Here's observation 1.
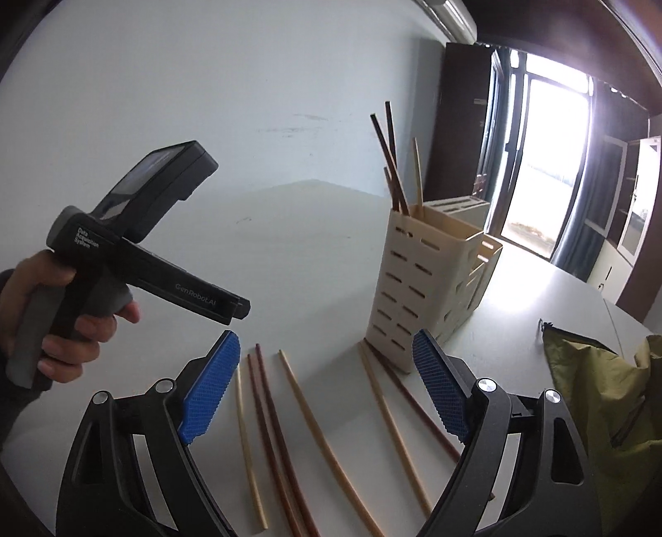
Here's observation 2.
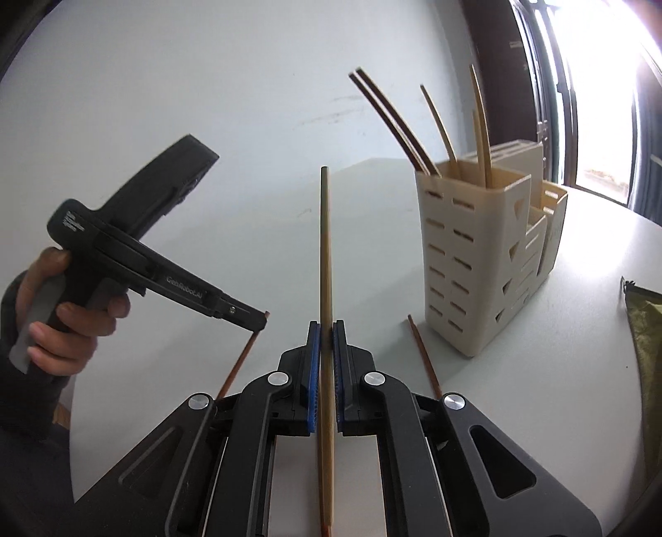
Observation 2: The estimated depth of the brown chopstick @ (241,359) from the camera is 11.6 inches.
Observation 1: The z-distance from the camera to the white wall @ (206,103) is 24.9 inches.
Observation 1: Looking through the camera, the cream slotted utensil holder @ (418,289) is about 8.8 inches away.
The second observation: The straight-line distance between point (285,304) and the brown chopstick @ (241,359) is 4.3 inches.
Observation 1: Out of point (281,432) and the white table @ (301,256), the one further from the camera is the white table @ (301,256).
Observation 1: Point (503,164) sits 85.7 inches from the camera.
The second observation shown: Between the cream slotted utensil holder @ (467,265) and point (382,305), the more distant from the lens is point (382,305).
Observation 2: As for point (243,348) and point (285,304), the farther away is point (285,304).
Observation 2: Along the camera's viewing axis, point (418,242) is 16.2 inches out.
